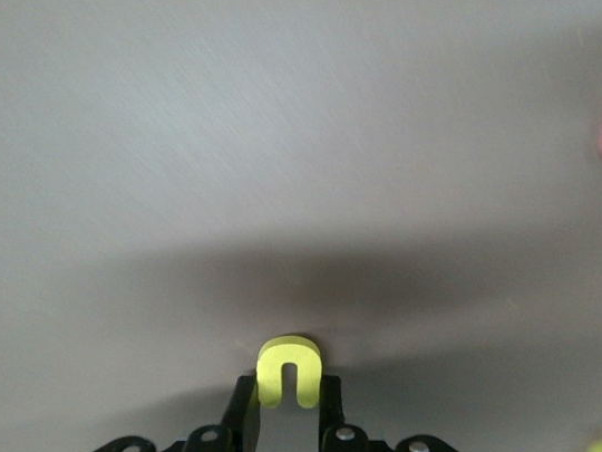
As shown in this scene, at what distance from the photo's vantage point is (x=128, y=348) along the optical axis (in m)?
0.161

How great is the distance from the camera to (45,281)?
0.158 m

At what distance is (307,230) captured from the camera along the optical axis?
0.161 m

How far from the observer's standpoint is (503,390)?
169mm

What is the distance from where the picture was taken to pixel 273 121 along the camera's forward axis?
15.8 cm

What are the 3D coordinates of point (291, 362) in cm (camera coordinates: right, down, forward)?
(-0.3, 4.9, 15.5)

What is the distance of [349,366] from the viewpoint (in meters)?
0.165

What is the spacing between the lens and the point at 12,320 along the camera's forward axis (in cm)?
15.9

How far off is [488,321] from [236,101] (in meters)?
0.128

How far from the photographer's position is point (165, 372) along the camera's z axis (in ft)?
0.533

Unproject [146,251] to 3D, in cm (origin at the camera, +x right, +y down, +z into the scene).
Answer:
(-5.6, 0.9, 15.9)

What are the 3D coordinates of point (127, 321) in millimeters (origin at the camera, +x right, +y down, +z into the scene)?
(-64, 36, 160)

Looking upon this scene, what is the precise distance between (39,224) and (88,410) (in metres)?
0.071

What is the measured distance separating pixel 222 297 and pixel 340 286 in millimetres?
44

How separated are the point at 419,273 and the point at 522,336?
0.050 m

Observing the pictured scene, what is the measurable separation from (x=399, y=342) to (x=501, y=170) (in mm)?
76

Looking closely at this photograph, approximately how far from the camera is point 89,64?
0.504ft

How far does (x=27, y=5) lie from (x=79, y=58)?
0.93 inches
